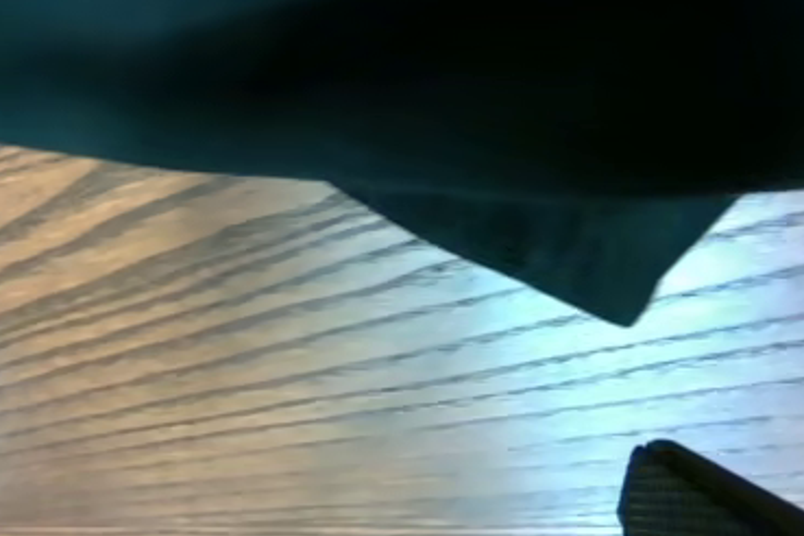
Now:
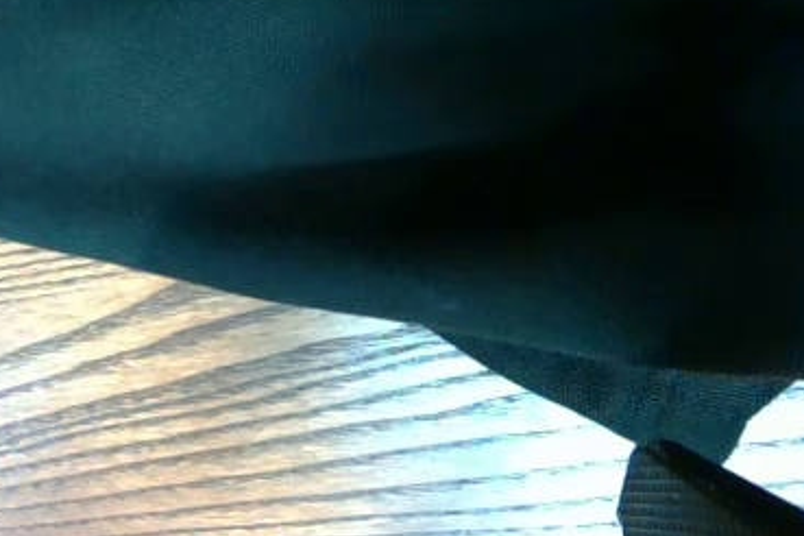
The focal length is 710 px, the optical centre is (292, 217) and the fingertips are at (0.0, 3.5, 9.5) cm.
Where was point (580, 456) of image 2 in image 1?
[510, 322]
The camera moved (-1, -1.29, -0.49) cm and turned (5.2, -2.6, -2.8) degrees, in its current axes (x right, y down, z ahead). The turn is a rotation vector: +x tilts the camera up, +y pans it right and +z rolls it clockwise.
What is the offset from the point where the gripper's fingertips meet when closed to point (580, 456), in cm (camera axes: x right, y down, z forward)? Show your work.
Match in image 1: (510, 322)
Lens distortion: small
Corrected for the turn = (510, 322) rotated by (-5.2, 2.6, 2.8) degrees = (543, 403)
Disparity in y = 403 - 456 = -53 px
Pixels from centre = 403 - 217 = 186 px
Depth = (focal length * move down - pixels from centre * move ahead) / disparity = (710 * (-1.29) - 186 * (-0.49)) / (-53) = (-915.9 - (-91.14)) / (-53) = -824.76 / (-53) = 15.6 cm
Right of the camera = (x - centre x) * depth / focal length = (580 - 292) * 15.6 / 710 = 6.3 cm
Down from the camera = (y - centre y) * depth / focal length = (456 - 217) * 15.6 / 710 = 5.3 cm
Offset = (right, down, depth) - fingertips = (6.3, 5.3, 15.6) - (0.0, 3.5, 9.5) = (6.3, 1.8, 6.1) cm
Would the fingertips close on that exact spot? no
